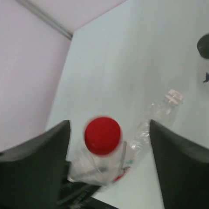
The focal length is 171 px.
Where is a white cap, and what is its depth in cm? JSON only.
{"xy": [173, 96], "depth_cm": 35.1}
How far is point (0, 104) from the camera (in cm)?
67.4
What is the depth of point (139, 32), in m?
0.561
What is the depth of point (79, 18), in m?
0.819
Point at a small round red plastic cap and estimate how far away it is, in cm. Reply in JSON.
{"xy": [102, 135], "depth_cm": 13.4}
